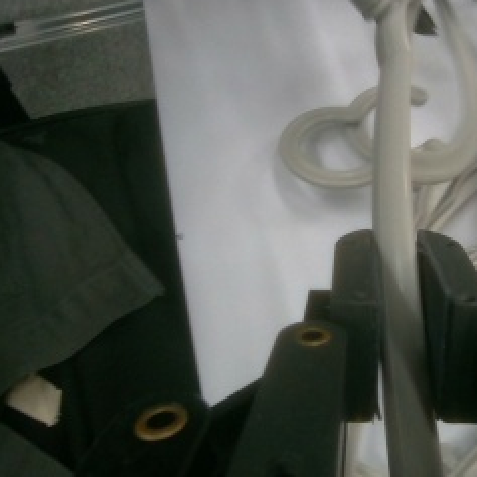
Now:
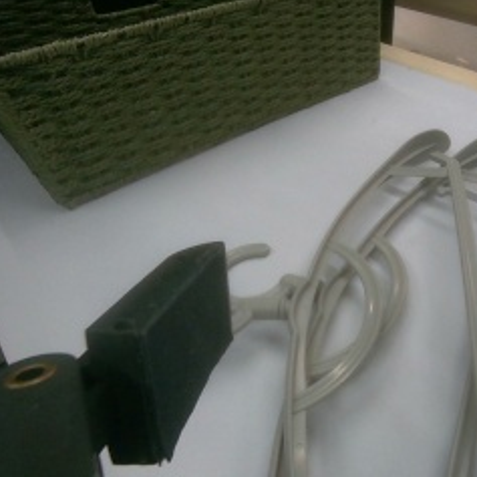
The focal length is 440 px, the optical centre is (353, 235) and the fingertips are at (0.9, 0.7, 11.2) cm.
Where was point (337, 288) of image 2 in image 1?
out of view
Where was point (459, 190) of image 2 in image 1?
out of view
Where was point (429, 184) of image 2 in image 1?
out of view
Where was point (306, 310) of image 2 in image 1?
[440, 192]
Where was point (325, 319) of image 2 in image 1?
[453, 207]
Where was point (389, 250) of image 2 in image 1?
out of view
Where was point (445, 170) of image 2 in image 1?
out of view
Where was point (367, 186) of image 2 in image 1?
out of view
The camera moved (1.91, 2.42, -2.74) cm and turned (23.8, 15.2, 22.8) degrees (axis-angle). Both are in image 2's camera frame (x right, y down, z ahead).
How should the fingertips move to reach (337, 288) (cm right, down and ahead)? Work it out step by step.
Same point in image 1: out of view, so can't triangulate
Depth ≈ 27.9 cm
Right of the camera = (x − centre x) × depth / focal length = (337 − 353) × 27.9 / 440 = -1.0 cm
Down from the camera = (y − centre y) × depth / focal length = (288 − 235) × 27.9 / 440 = 3.4 cm
Offset = (right, down, depth) − fingertips = (-1.0, 3.4, 27.9) − (0.9, 0.7, 11.2) = (-1.9, 2.7, 16.7) cm
Is that point where the fingertips would close? no
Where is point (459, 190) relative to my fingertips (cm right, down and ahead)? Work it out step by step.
Same point in image 1: out of view, so can't triangulate
Depth ≈ 32.3 cm
Right of the camera = (x − centre x) × depth / focal length = (459 − 353) × 32.3 / 440 = 7.8 cm
Down from the camera = (y − centre y) × depth / focal length = (190 − 235) × 32.3 / 440 = -3.3 cm
Offset = (right, down, depth) − fingertips = (7.8, -3.3, 32.3) − (0.9, 0.7, 11.2) = (6.9, -4.0, 21.1) cm
Is that point where the fingertips would close? no
